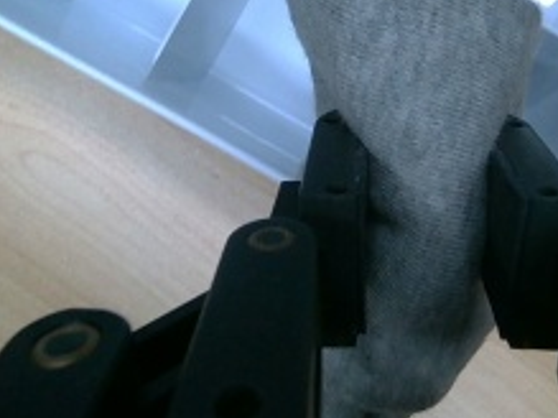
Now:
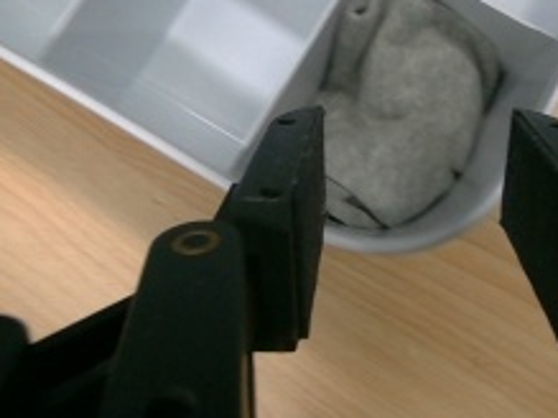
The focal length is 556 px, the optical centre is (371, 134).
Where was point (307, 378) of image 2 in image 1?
hidden
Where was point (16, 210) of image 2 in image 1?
[94, 178]
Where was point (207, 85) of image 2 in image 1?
[260, 74]
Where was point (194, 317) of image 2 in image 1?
on the gripper
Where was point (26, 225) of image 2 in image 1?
[104, 191]
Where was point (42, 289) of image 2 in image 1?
[120, 245]
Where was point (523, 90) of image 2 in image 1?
[547, 104]
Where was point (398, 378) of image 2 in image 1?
hidden
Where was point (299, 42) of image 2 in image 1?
hidden
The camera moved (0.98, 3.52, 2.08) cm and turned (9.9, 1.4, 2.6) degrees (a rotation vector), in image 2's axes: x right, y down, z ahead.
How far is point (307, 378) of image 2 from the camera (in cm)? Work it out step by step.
In image 1: hidden, so can't triangulate
Estimated depth ~ 19.3 cm
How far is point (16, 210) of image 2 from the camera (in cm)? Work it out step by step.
In image 1: (94, 178)
Lens distortion: small
Corrected for the turn = (94, 178) rotated by (-9.9, -1.4, -2.6) degrees = (72, 292)
Disparity in y = 292 - 210 = 82 px
Pixels from centre = 292 - 134 = 158 px
Depth = (focal length * move down - pixels from centre * move ahead) / disparity = (556 * 3.52 - 158 * 2.08) / 82 = (1957.12 - 328.64) / 82 = 1628.48 / 82 = 19.9 cm
